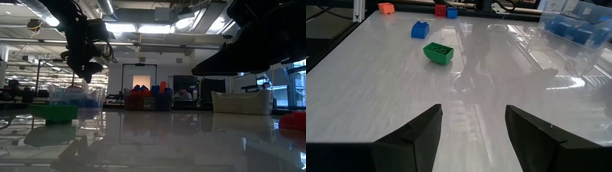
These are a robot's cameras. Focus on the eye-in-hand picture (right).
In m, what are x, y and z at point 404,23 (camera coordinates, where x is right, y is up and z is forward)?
(-0.148, 0.171, 0.426)

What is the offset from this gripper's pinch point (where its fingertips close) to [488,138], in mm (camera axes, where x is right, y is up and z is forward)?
(26, -45, 75)

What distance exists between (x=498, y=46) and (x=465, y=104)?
0.705 ft

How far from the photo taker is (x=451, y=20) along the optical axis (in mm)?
475

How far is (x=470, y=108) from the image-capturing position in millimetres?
216

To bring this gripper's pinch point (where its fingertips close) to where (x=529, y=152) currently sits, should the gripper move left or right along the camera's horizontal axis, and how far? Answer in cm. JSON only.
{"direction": "right", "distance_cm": 2.5}

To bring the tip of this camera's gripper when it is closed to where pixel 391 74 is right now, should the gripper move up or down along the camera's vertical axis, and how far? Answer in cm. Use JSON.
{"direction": "up", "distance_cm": 3.6}

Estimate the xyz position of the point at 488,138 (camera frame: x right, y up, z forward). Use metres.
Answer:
(0.035, -0.063, 0.184)

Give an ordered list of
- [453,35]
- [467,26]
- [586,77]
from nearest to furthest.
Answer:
[586,77], [453,35], [467,26]

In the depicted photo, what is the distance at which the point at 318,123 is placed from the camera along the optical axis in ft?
0.576

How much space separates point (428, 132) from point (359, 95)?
188 millimetres

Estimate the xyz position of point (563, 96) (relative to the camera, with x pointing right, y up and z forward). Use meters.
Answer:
(0.177, -0.018, 0.257)

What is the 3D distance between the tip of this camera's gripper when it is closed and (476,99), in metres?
0.123

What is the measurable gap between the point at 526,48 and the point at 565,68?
9.8 centimetres

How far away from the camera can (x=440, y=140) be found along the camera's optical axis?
0.575ft

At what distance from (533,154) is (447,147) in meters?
0.112

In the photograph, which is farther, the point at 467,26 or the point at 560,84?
the point at 467,26

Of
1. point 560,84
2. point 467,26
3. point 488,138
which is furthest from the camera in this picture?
point 467,26

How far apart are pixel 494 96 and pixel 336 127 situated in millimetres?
205

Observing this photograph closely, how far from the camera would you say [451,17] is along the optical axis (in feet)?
1.594

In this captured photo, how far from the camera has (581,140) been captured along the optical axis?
6.1 cm

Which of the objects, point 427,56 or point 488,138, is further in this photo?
point 427,56

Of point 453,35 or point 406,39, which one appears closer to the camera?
point 406,39

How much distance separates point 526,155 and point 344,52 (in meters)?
0.342

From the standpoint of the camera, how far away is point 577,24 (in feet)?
1.412

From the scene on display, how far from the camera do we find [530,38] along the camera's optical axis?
0.436m

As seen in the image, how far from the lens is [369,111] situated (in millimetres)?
196
